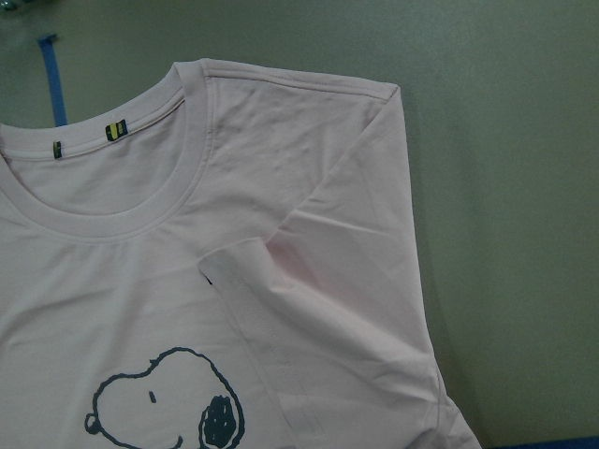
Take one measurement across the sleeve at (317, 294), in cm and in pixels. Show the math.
True size ≈ 13.0 cm
Opposite edges: (230, 315), (418, 272)
Apparent size = √((418 - 230)² + (315 - 272)²) = 193 px
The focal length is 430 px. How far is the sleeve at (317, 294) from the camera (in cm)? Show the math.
Depth = focal length · true size / apparent size = 430 · 13.0 / 193 = 29.0 cm
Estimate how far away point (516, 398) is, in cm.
26.6
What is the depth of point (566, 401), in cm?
26.0
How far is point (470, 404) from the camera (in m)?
0.271
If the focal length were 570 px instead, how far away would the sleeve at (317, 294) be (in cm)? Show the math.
Depth = focal length · true size / apparent size = 570 · 13.0 / 193 = 38.4 cm
